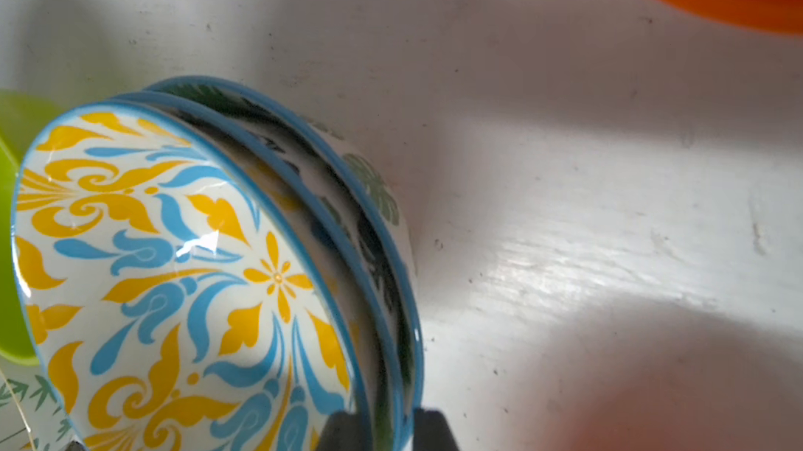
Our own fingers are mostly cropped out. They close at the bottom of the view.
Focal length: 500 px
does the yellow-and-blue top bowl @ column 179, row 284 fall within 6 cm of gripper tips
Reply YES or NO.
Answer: NO
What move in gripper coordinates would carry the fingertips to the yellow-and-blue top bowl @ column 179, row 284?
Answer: 6.8 cm left / 2.0 cm down / 6.5 cm forward
